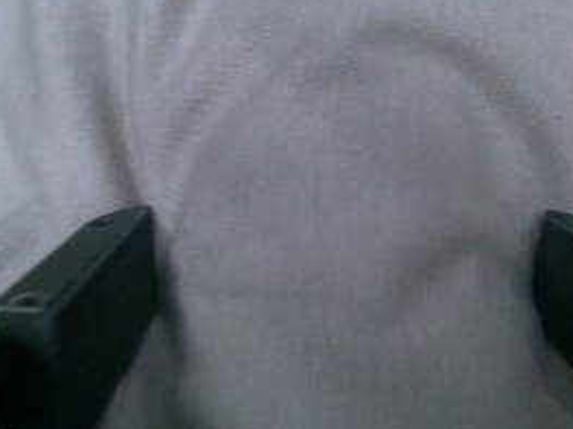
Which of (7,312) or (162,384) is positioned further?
(162,384)

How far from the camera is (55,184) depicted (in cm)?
9.7

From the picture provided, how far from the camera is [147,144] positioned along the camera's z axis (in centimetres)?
9.9

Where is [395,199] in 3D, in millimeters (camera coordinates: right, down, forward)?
(22, -3, 93)

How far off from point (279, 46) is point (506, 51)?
49mm

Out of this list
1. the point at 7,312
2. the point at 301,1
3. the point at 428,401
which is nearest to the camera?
the point at 7,312

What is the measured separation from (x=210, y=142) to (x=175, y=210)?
0.016 metres

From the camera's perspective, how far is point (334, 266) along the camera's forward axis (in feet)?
0.297

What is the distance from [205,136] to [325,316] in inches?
1.73

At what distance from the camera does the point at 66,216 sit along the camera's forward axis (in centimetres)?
9.5

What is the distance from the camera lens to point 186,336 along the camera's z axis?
3.53 inches

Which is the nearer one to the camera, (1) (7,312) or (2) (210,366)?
(1) (7,312)

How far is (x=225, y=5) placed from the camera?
0.108 metres

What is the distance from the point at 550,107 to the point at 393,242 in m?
0.044

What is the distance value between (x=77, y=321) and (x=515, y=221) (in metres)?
0.079

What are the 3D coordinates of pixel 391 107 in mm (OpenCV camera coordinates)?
(22, -23, 99)

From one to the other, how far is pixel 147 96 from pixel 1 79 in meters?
0.035

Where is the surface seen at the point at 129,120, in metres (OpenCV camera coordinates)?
(-0.034, -0.020, 0.101)

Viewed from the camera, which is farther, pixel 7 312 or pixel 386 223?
pixel 386 223

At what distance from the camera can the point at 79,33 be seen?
108mm

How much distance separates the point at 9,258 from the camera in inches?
3.72

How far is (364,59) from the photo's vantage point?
0.332 ft

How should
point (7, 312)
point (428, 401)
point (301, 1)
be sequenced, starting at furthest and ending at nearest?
point (301, 1) → point (428, 401) → point (7, 312)
